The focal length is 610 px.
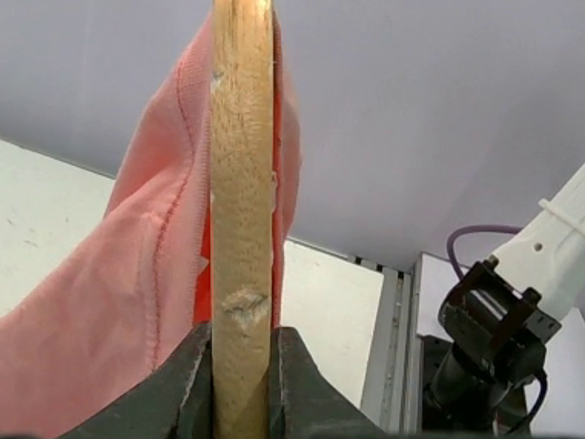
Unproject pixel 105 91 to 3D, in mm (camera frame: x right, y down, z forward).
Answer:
(-254, -173, 823)

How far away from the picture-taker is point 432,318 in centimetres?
69.7

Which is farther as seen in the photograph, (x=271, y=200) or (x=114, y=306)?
(x=114, y=306)

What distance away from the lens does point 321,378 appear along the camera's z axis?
10.6cm

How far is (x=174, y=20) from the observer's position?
768mm

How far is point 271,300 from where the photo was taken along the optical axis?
0.371 ft

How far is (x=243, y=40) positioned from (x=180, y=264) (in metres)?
0.09

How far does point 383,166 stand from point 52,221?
40.9cm

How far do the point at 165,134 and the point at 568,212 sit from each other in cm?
38.2

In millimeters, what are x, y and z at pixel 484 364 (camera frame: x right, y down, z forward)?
(157, 119, 491)

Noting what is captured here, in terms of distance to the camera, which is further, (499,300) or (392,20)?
(392,20)

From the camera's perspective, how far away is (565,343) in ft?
2.42

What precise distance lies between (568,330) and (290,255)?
365 millimetres

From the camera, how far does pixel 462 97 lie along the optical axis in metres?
0.74

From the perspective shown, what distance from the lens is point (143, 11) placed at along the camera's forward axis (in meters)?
0.77

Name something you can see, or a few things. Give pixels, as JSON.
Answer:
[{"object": "light wooden hanger", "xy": [244, 128]}]

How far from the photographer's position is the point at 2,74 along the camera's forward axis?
2.774 ft

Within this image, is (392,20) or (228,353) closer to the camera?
(228,353)
